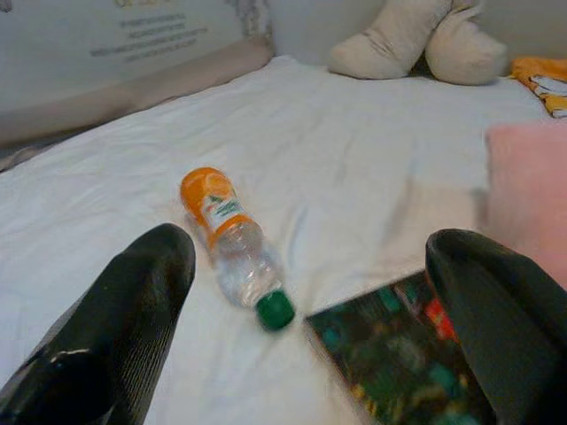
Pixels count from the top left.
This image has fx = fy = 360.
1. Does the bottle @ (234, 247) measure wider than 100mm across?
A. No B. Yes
A
